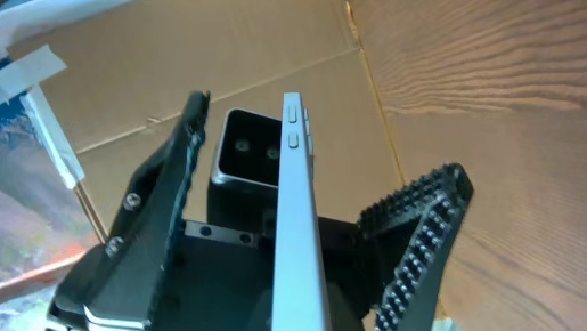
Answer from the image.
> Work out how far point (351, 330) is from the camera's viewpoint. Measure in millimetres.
84
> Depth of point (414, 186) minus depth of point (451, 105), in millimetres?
-302
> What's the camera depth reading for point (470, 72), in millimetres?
393
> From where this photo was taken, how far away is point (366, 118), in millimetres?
713
